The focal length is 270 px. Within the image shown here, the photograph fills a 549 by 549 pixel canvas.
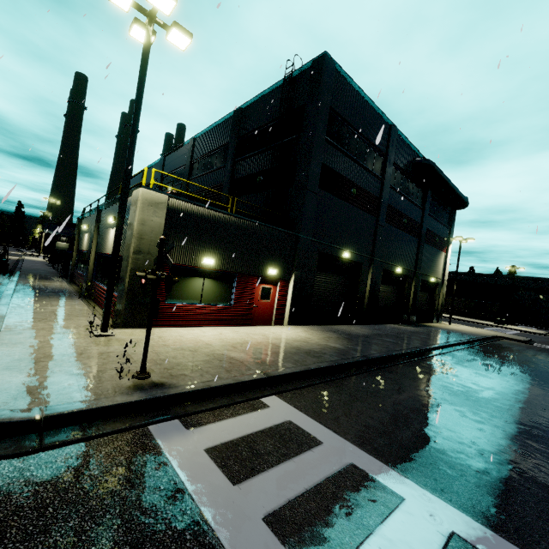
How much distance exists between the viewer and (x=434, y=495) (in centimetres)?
390

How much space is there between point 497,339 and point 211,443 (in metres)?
29.8

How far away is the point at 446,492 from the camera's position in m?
3.99

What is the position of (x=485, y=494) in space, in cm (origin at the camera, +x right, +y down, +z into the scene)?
(312, 326, 407)

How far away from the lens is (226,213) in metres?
11.6

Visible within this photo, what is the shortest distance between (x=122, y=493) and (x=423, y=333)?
21.1m

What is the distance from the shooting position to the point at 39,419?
3.91m

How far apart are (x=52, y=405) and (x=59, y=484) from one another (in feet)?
4.81

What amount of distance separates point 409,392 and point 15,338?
1071 cm

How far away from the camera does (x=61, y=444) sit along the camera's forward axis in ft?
12.4

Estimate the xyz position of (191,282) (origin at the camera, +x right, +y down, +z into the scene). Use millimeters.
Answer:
(-3390, 334, 11242)

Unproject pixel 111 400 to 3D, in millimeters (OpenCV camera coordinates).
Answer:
(-2753, 2128, 4648)

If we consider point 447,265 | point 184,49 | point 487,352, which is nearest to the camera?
point 184,49

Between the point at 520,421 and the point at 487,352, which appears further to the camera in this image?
the point at 487,352

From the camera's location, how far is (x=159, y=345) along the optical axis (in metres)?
8.14

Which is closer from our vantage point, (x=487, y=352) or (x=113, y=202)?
(x=113, y=202)

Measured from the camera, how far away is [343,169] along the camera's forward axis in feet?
56.1

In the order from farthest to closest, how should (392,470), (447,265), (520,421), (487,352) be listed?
(447,265), (487,352), (520,421), (392,470)

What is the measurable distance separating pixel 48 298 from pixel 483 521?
16.4m

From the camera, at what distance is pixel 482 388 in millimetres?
9422

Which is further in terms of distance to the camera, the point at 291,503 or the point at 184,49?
the point at 184,49

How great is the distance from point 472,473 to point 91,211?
66.3 ft

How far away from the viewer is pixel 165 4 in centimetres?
793
